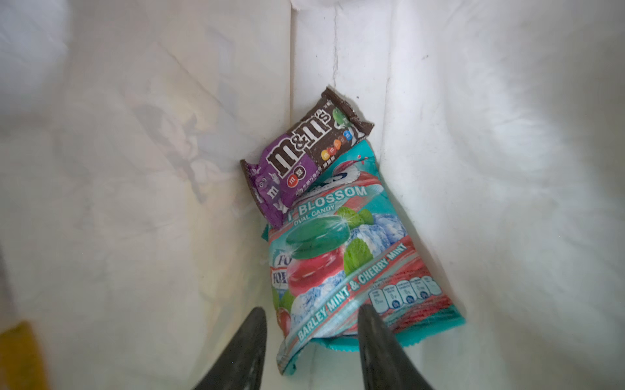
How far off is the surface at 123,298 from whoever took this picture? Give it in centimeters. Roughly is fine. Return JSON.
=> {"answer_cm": 9}
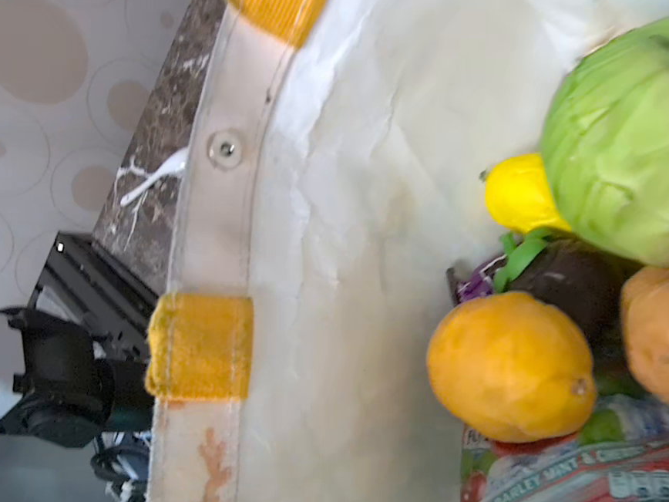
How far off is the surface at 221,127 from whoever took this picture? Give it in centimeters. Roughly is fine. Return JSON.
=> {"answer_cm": 24}
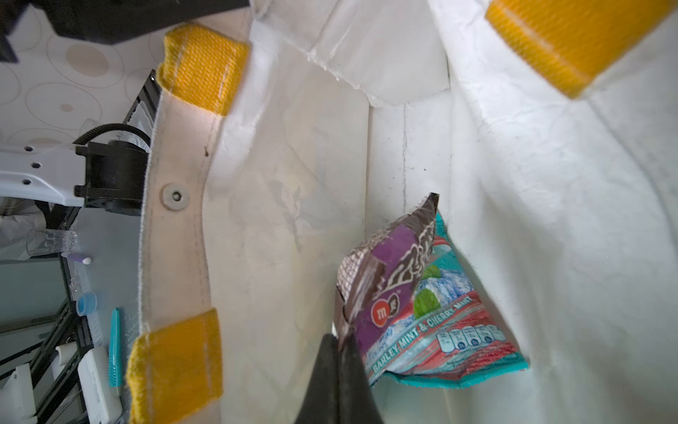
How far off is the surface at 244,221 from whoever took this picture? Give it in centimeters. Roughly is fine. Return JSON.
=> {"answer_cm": 16}
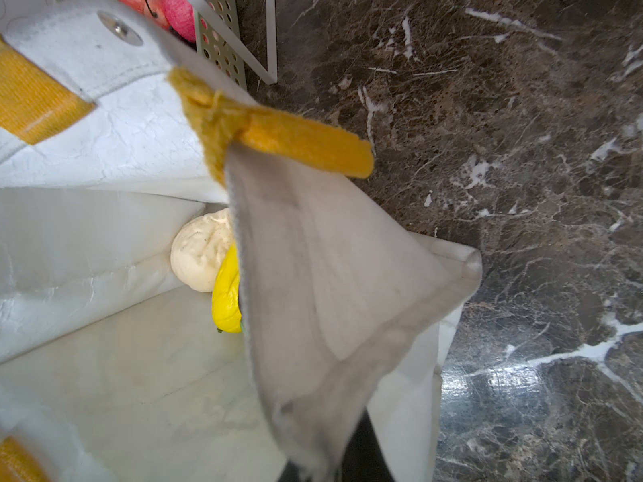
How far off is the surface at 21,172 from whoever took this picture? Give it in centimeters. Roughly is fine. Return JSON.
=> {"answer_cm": 14}
